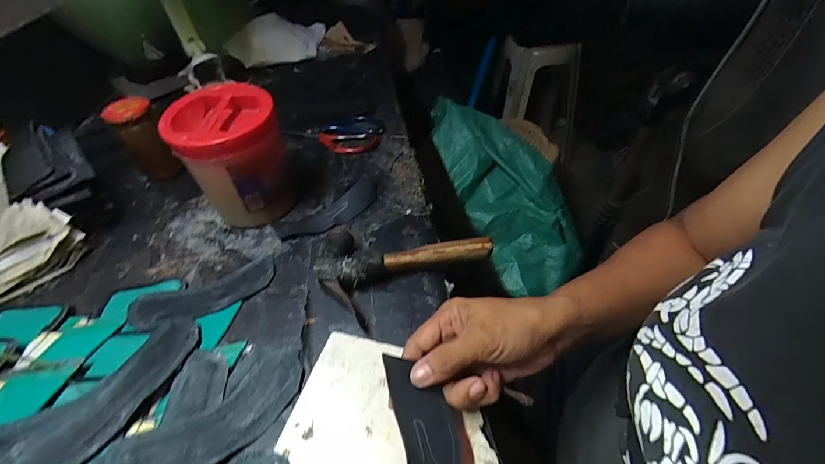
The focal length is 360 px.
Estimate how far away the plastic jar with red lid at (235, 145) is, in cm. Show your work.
Edges: (192, 91), (286, 213)
Actual span ≈ 19.2 cm
Span in the image = √((286 − 192)² + (213 − 91)²) = 154 px
Depth = focal length × actual span ÷ span in the image = 360 × 19.2 ÷ 154 = 44.9 cm
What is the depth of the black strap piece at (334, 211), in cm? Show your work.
Edges: (281, 239), (376, 186)
Actual span ≈ 14.4 cm
Span in the image = √((376 − 281)² + (239 − 186)²) = 109 px
Depth = focal length × actual span ÷ span in the image = 360 × 14.4 ÷ 109 = 47.6 cm
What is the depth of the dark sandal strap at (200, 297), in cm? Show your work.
Edges: (126, 321), (274, 273)
Actual span ≈ 17.0 cm
Span in the image = √((274 − 126)² + (321 − 273)²) = 156 px
Depth = focal length × actual span ÷ span in the image = 360 × 17.0 ÷ 156 = 39.2 cm
